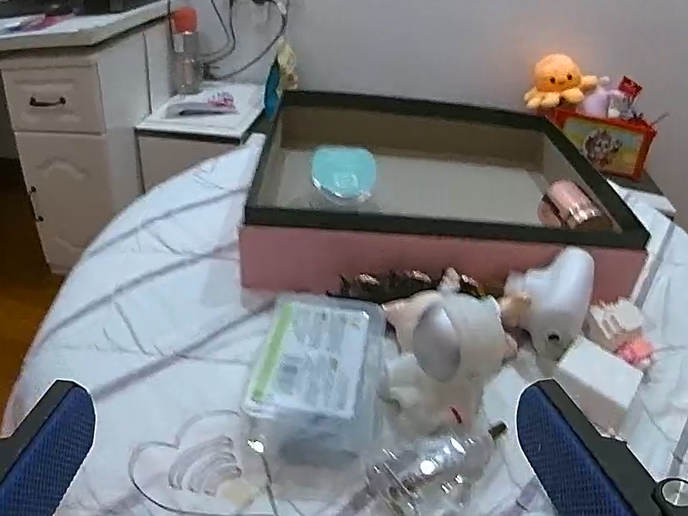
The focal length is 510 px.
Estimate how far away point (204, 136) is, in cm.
126.4
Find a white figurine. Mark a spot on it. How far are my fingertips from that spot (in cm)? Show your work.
Where the fingertips would meet: at (300, 370), depth ≈ 13.1 cm
White figurine: at (463, 344), depth ≈ 21.3 cm
Forward = object depth - fingertip depth = 21.3 - 13.1 = 8.2 cm
Right of the fingertips ≈ 7.1 cm
Down from the fingertips ≈ 1.2 cm
Distance = √(forward² + right² + down²) = √(8.2² + 7.1² + 1.2²) = 10.9 cm
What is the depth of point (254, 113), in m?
1.363
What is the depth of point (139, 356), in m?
0.271
